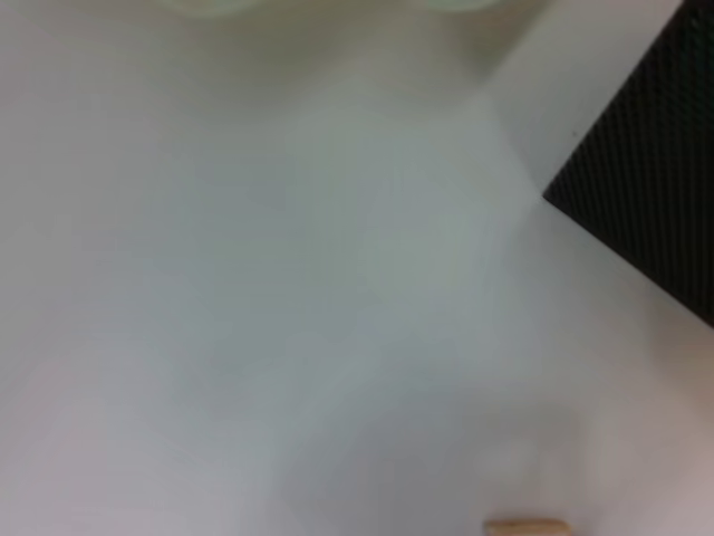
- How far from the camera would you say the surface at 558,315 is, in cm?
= 20.6
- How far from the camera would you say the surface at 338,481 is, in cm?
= 19.7
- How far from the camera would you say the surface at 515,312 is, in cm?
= 20.6
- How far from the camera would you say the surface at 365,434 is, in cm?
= 19.9
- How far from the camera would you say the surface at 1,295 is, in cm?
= 21.2
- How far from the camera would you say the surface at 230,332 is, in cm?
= 20.7
